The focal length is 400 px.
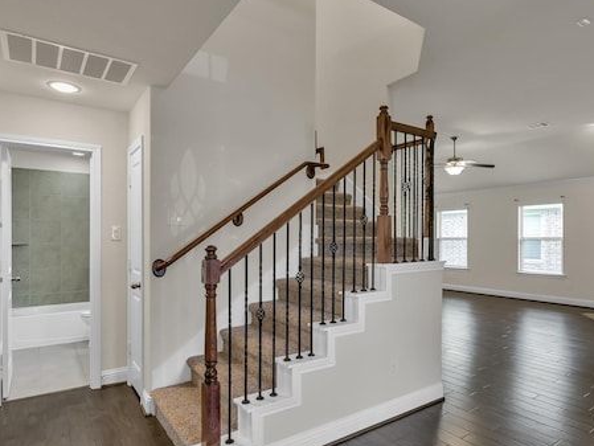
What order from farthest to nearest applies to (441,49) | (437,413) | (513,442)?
(441,49) > (437,413) > (513,442)

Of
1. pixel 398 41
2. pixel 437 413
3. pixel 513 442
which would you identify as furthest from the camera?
pixel 398 41

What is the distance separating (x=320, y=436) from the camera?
8.07 ft

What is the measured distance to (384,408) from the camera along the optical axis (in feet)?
9.05

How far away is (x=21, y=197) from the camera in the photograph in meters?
5.57

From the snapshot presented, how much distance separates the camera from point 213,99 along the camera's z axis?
3467 millimetres

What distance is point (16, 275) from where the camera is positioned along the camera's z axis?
5478 millimetres

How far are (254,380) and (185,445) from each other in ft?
1.86

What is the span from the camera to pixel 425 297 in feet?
9.96

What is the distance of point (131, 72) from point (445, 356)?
13.2 feet

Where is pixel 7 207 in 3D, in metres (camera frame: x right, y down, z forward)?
(-2.51, -0.13, 3.80)

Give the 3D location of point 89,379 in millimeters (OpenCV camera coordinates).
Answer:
(-1953, 1493, 3953)

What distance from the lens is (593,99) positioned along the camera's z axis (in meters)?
4.49

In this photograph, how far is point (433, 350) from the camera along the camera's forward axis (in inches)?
122

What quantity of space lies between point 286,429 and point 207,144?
2.25 metres

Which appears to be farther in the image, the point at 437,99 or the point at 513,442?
the point at 437,99

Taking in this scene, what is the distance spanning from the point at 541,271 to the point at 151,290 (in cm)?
792

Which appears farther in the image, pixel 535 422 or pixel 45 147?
pixel 45 147

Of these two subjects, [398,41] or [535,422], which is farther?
[398,41]

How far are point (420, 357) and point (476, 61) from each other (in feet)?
8.84

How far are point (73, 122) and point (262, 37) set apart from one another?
5.92 feet

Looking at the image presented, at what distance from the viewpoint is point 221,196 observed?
11.4 ft

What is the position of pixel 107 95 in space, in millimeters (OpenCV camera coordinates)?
(-1519, -1024, 3506)
